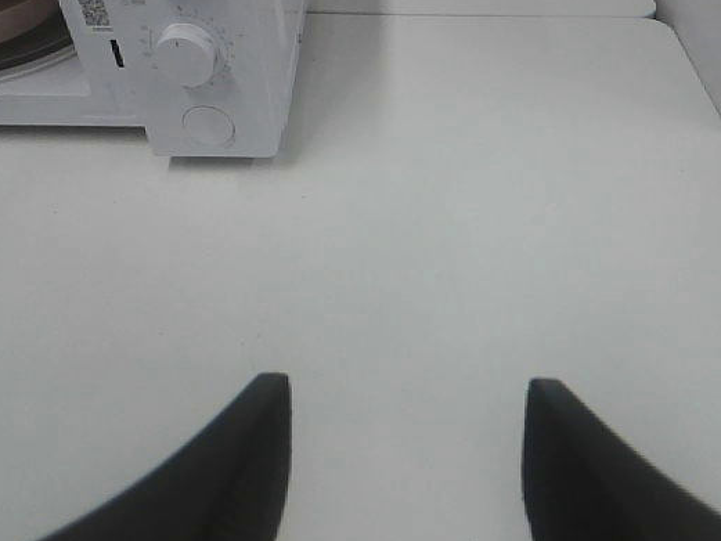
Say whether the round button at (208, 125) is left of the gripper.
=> Yes.
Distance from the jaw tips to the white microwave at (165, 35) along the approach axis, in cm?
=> 34.5 cm.
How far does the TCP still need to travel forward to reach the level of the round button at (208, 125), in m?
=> 0.383 m.
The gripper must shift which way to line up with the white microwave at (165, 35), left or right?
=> Left.
